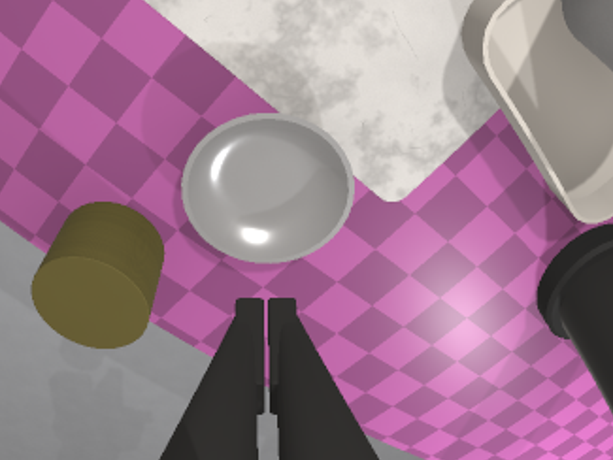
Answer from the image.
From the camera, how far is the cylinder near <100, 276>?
24 centimetres

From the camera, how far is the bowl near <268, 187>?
27 centimetres

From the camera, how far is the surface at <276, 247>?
28 centimetres

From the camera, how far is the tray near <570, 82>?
25 centimetres

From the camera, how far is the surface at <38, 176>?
26 centimetres

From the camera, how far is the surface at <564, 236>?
31 centimetres

